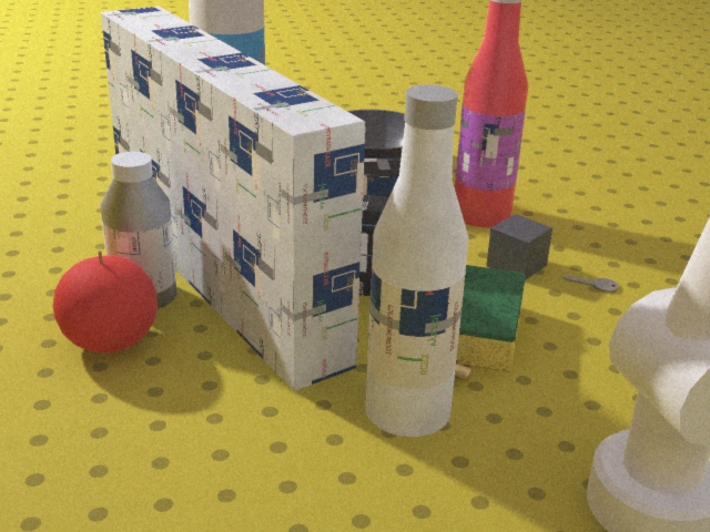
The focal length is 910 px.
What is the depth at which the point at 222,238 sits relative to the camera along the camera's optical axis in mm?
695

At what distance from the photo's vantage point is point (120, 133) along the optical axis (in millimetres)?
833

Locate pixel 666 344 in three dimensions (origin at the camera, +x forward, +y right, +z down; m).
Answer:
(0.488, 0.168, 0.042)

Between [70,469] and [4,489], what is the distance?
0.039m

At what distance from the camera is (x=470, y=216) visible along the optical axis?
0.891 metres

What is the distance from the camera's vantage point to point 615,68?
137.5 centimetres

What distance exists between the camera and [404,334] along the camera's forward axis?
0.576 metres

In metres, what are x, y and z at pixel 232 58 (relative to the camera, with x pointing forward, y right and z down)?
(0.693, -0.092, -0.157)

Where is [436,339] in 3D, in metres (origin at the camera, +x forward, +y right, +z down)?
(0.580, 0.052, 0.047)

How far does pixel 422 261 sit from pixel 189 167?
24.8cm

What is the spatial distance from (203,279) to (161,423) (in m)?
0.161

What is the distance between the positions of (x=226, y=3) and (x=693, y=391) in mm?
616

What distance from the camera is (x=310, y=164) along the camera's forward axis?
1.888 ft

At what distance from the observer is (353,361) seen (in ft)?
2.218

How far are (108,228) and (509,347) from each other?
32.0 centimetres

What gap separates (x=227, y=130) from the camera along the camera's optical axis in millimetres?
637

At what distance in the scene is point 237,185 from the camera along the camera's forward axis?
25.44 inches

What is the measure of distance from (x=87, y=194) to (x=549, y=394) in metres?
0.518
